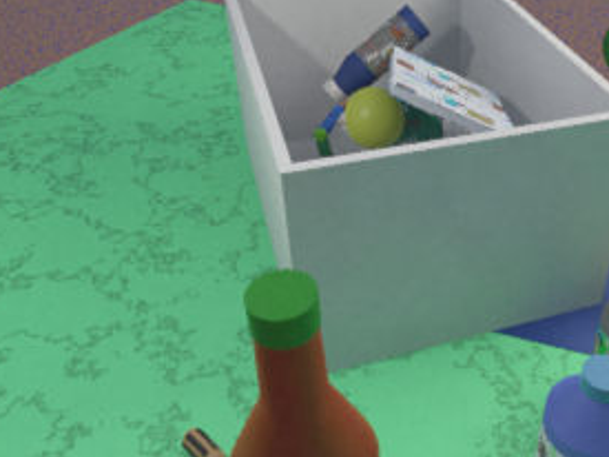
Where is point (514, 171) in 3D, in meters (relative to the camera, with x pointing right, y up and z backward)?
(0.169, 0.046, -0.550)

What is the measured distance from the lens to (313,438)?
1.079 feet

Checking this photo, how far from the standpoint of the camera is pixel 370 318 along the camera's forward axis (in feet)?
2.03

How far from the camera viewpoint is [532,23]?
2.270 ft

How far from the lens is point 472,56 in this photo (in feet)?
2.85

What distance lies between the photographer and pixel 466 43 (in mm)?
883

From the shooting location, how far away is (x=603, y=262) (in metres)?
0.64

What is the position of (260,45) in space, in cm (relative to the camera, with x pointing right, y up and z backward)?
(-5.1, 22.0, -86.4)

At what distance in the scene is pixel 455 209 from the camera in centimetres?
56.2

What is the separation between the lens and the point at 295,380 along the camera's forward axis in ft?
1.02

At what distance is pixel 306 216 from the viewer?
0.54 metres
